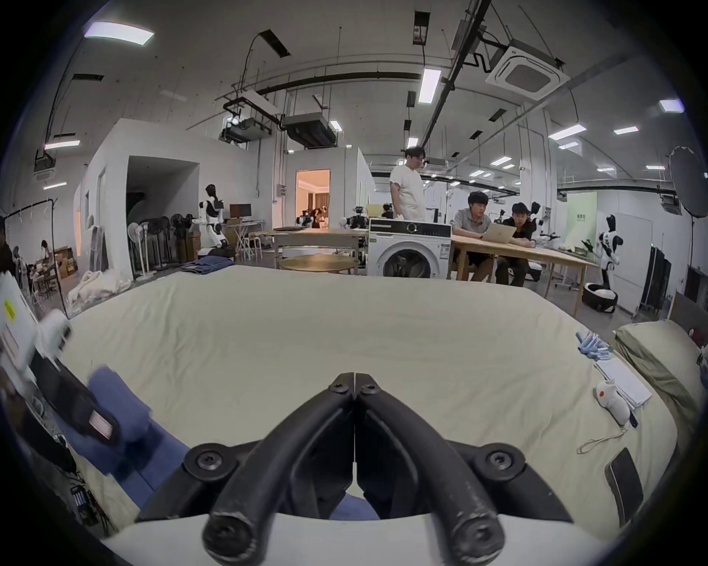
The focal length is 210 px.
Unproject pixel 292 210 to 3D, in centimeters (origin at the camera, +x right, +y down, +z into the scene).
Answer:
(-197.0, -232.1, 626.8)

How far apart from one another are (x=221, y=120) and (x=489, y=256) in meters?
6.916

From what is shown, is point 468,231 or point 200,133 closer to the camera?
point 468,231

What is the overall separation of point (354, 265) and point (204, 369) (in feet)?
5.098

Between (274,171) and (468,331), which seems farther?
(274,171)

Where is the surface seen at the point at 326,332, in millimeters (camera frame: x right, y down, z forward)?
(-64, 119, 489)

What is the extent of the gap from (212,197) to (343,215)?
3.926 metres

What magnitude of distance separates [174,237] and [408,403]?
5483 mm

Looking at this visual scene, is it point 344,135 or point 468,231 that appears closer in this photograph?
point 468,231

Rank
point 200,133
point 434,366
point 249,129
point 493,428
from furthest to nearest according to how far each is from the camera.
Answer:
point 249,129 > point 200,133 > point 434,366 > point 493,428

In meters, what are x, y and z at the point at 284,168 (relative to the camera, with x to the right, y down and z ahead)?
(-2.202, -3.658, 5.825)

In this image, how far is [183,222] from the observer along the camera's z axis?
333.5 cm

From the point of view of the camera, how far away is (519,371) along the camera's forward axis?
32.7 centimetres

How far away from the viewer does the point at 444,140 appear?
733.0 centimetres

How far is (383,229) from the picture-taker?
4.583 feet

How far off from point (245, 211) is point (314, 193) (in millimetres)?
2396

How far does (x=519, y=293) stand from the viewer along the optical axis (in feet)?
2.655

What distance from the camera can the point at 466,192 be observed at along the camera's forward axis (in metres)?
7.357

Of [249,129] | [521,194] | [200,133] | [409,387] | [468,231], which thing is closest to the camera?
[409,387]

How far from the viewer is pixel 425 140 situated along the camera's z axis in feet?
18.424

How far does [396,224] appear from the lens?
1.374 meters

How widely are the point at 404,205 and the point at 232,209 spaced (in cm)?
451.9

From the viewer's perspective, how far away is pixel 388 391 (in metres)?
0.315
